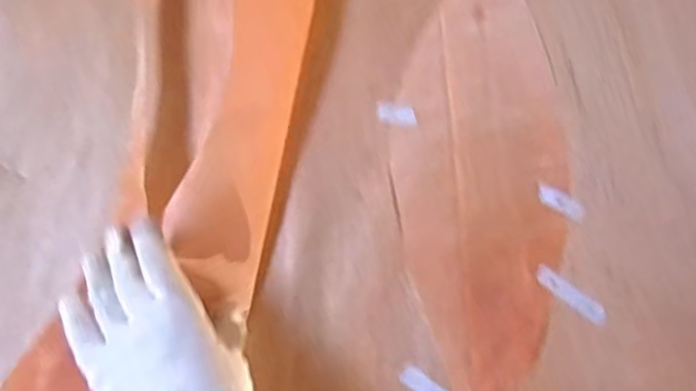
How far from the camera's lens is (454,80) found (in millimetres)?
560

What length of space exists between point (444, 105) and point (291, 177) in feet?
0.460

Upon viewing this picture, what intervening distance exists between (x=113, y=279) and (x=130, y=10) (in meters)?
0.257

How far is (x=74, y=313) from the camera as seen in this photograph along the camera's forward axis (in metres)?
0.435

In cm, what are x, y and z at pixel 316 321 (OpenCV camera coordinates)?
(-2.3, 9.0, 49.1)

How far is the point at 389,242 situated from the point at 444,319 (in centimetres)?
6.8

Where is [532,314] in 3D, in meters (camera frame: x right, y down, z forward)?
(0.136, 0.087, 0.506)

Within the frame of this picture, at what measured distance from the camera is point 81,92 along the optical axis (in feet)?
1.803

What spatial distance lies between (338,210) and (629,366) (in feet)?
0.788

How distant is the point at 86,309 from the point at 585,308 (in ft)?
1.151

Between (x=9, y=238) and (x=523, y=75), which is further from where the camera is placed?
(x=523, y=75)

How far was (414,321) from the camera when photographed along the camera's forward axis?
19.55 inches

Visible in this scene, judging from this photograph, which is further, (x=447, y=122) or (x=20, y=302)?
(x=447, y=122)

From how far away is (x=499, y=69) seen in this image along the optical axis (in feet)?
1.857

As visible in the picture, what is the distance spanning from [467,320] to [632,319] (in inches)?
4.88

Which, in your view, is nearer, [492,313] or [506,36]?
[492,313]

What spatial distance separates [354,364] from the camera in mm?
484

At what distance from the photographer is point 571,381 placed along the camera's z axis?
495mm

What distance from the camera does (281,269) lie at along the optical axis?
498 mm

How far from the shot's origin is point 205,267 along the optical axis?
476mm

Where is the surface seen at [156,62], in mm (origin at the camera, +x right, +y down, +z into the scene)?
(-157, -109, 553)
